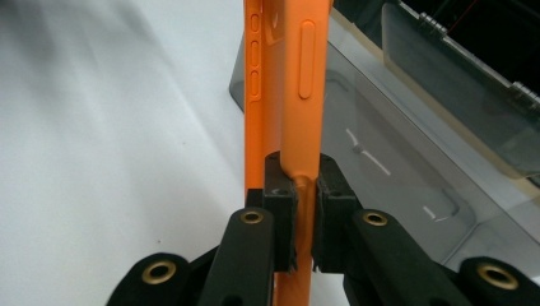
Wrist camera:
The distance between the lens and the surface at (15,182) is 5.8 inches.
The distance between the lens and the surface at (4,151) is 6.2 inches.
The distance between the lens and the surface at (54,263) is 5.2 inches.
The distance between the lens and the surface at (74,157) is 6.6 inches.
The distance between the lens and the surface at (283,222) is 2.9 inches.
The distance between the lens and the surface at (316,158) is 3.2 inches.
